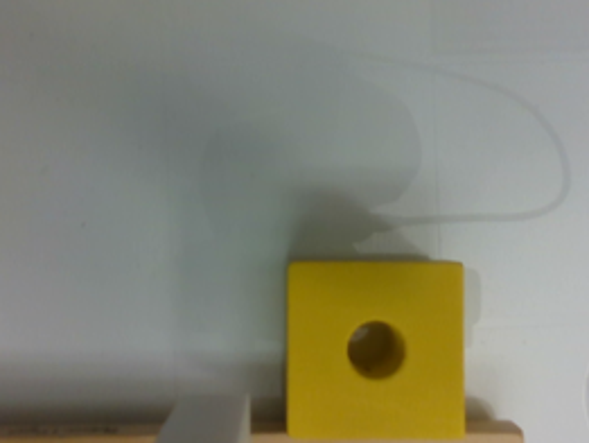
[request] What is the distance between the camera and the point at x=156, y=421? No need to be exact. Spell it out.
[reply] Twenty-two centimetres.
[request] what depth is the yellow block at
No need to be exact. Spell it out. It may not be in the frame, in which case answer N/A.
[reply] Twenty-two centimetres.
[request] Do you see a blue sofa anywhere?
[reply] No.
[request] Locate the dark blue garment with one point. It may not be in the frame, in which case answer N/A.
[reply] N/A
[request] What distance is the point at x=382, y=405 from the camera at? No need to be exact. Spell it out.
[reply] Twenty centimetres.
